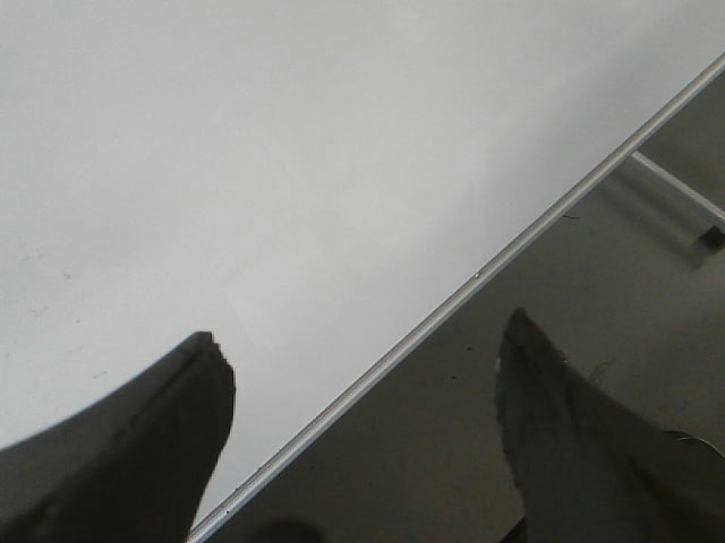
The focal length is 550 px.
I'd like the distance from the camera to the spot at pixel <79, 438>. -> Approx. 7.8 centimetres
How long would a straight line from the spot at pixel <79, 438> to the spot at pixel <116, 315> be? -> Approx. 29.0 centimetres
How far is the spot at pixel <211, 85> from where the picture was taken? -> Approx. 32.6 centimetres
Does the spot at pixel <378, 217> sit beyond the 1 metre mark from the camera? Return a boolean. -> False
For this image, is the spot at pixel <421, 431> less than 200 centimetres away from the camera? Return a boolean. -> True
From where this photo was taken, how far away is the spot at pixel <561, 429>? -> Approx. 9.1 centimetres
